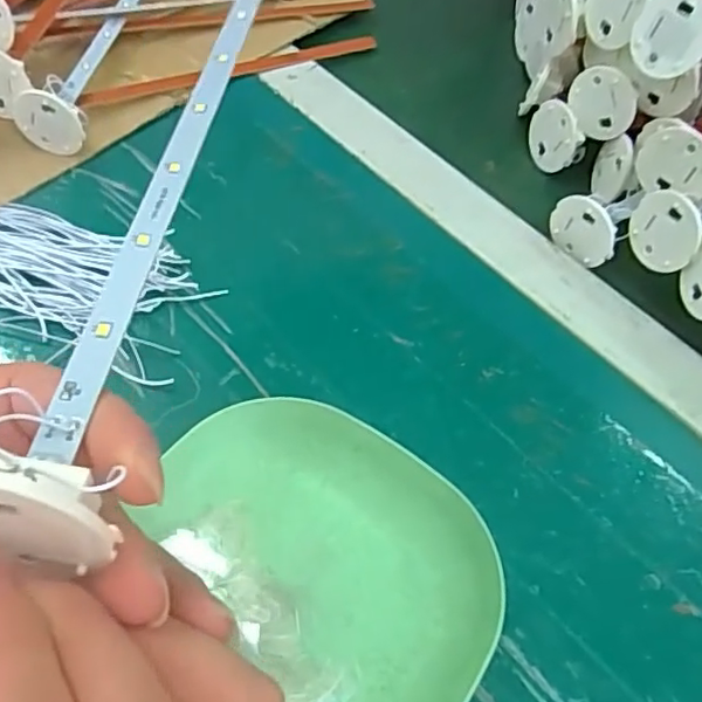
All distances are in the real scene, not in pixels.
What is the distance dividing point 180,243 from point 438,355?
0.15 metres

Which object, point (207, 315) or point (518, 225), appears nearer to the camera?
point (207, 315)

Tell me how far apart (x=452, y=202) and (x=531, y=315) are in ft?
0.28

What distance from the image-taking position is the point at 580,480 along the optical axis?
1.018 feet

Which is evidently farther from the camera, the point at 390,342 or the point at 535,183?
the point at 535,183

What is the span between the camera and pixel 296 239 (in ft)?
1.23

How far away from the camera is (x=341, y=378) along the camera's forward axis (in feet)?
1.07

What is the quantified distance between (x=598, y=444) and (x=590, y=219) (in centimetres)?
12.3

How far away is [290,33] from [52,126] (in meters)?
0.18

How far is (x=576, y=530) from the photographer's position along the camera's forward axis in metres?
0.30

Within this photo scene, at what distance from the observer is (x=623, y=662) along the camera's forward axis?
0.874 ft

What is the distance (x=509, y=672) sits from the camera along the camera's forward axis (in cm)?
26.0

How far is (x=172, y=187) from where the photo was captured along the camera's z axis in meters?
0.20

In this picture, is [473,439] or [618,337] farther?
[618,337]

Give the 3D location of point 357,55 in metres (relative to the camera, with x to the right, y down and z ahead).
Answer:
(0.003, -0.200, 0.486)

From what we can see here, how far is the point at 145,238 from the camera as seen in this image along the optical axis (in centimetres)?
18.4

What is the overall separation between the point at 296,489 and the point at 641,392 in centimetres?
17.5

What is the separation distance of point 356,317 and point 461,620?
0.510ft

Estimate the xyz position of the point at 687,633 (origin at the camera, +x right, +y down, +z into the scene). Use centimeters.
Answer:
(13.4, 11.3, 27.6)

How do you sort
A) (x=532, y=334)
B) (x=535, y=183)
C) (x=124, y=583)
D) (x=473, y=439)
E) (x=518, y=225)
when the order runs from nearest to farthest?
(x=124, y=583), (x=473, y=439), (x=532, y=334), (x=518, y=225), (x=535, y=183)

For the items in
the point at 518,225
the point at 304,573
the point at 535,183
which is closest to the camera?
the point at 304,573

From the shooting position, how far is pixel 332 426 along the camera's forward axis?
0.29 meters

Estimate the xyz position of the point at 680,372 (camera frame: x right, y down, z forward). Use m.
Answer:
(0.161, 0.012, 0.350)
